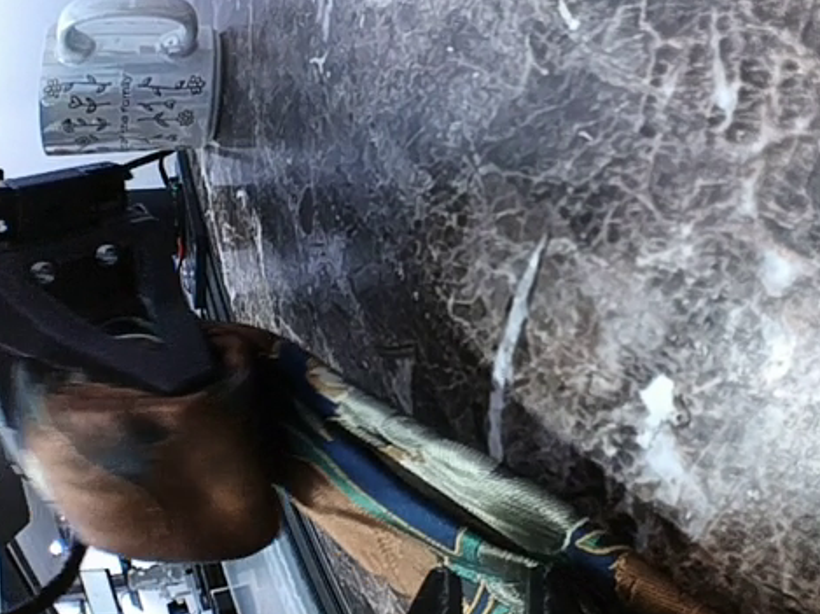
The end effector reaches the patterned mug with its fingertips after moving 22.1 cm to the left, 6.8 cm up and 26.3 cm forward.
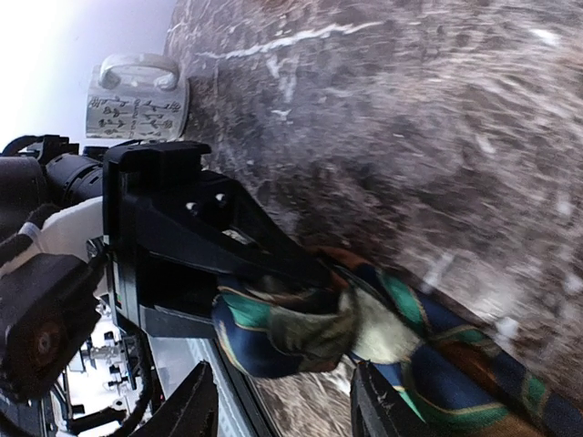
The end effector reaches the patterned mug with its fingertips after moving 15.9 cm to the left, 8.5 cm up and 26.5 cm forward.
